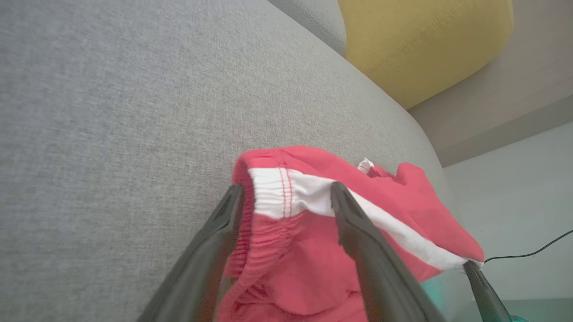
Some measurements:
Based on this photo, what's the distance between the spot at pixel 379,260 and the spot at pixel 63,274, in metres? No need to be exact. 0.12 m
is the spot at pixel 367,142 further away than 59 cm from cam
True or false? False
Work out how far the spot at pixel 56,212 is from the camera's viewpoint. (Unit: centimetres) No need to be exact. 9 cm
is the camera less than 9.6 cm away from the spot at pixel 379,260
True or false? True
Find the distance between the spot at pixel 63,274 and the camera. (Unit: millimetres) 83 mm
